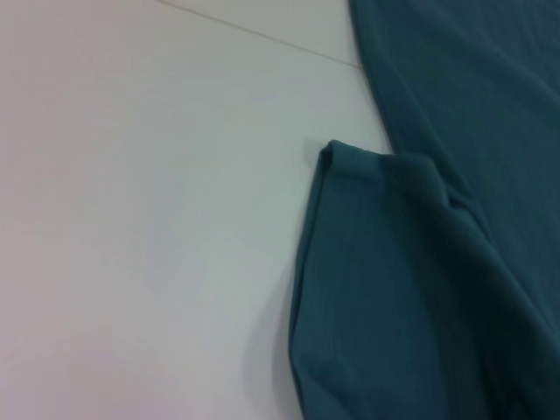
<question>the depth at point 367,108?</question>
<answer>about 318mm</answer>
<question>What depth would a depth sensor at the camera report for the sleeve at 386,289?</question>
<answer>about 243mm</answer>
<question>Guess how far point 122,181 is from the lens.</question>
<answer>about 228mm</answer>
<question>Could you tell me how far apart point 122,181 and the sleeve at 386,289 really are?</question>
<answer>about 126mm</answer>
